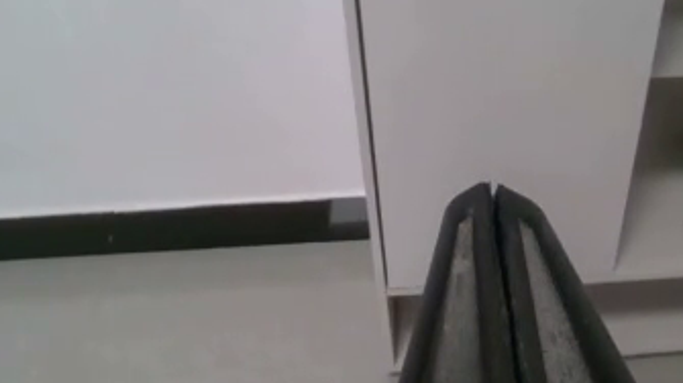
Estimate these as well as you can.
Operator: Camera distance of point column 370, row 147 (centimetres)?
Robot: 49.7 cm
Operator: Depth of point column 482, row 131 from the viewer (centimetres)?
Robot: 48.6 cm
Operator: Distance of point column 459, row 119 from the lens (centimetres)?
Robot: 48.1 cm
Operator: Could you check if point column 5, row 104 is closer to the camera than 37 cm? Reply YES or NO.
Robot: NO
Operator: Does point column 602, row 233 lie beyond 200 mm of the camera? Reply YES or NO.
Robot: YES
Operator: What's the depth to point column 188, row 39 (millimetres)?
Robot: 692 mm
